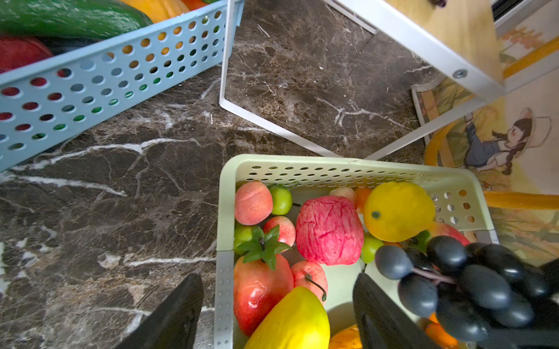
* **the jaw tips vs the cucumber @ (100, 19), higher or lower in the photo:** lower
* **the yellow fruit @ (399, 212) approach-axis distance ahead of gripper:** 76 millimeters
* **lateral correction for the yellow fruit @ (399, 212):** right
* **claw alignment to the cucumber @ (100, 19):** 122 millimeters to the left, 118 millimeters up
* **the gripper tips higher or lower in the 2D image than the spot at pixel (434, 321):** higher
